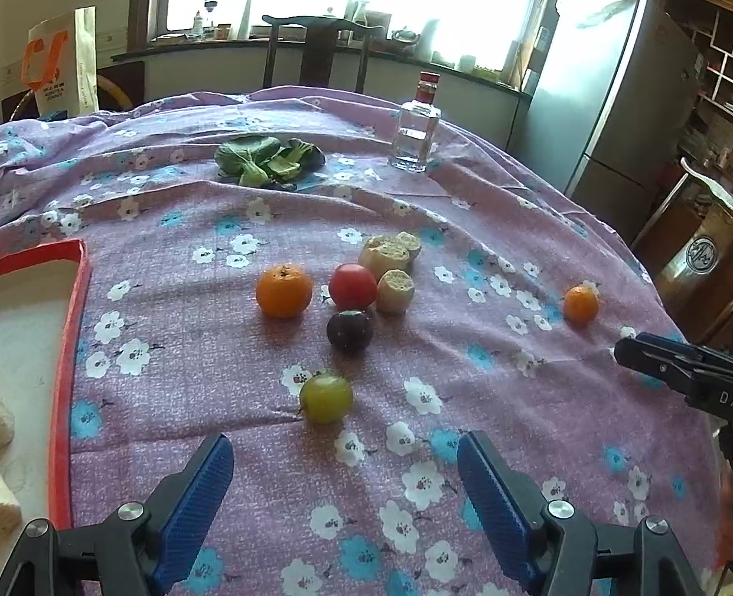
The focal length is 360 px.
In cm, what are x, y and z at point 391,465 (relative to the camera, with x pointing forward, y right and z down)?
(17.6, 1.4, 8.7)

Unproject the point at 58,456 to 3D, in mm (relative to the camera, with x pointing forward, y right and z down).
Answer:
(112, -144, 69)

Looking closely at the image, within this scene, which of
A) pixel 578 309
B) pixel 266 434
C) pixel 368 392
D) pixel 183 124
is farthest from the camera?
pixel 183 124

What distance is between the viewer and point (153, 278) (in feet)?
0.777

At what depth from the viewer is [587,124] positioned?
1167 millimetres

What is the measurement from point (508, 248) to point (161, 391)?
35.4 cm

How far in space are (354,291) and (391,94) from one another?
152.0cm

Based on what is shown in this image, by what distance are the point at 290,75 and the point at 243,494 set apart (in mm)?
1525

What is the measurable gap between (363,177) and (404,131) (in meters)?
0.109

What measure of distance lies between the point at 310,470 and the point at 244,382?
63mm

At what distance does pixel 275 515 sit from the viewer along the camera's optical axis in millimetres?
143

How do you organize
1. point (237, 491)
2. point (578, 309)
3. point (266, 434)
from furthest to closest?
point (578, 309), point (266, 434), point (237, 491)

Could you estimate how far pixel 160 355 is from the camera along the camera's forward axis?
19.3 centimetres

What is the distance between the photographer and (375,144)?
0.501m

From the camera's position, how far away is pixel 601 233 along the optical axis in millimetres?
519

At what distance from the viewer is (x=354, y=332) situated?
216mm

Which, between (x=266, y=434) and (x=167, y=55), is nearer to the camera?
(x=266, y=434)

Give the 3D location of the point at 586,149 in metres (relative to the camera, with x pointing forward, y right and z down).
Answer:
(1.195, 0.891, -0.624)

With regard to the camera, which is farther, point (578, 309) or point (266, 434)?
point (578, 309)

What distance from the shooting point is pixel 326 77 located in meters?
1.249

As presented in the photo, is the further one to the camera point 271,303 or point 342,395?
point 271,303

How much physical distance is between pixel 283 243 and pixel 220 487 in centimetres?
22.7

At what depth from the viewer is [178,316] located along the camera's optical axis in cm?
21.8
